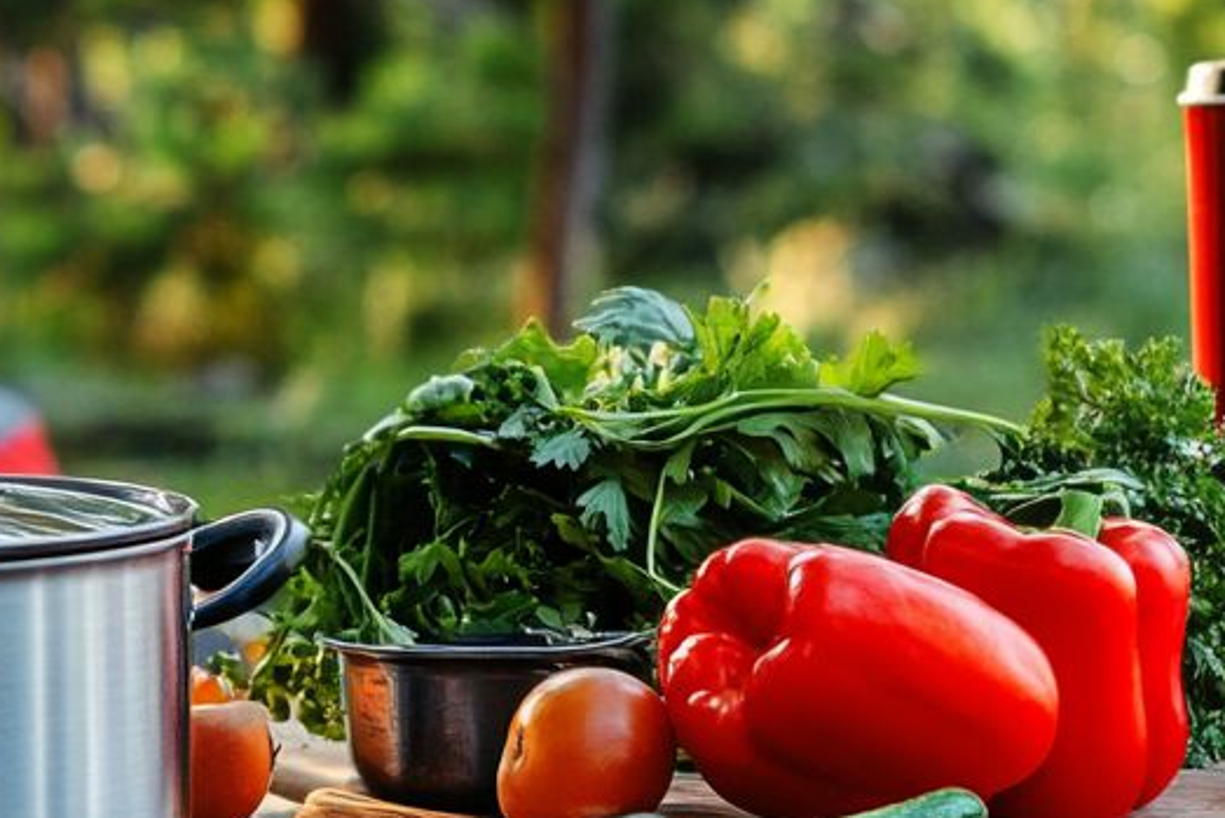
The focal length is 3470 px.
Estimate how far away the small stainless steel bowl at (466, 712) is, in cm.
222.3
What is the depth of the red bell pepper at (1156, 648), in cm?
222.1
